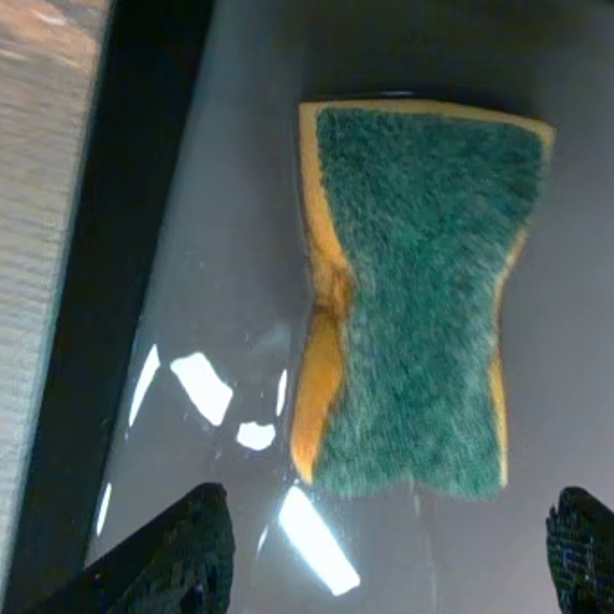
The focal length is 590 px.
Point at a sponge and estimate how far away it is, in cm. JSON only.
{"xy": [420, 166], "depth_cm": 12.1}
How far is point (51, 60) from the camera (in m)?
0.134
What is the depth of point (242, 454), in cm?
16.6
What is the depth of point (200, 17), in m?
0.129
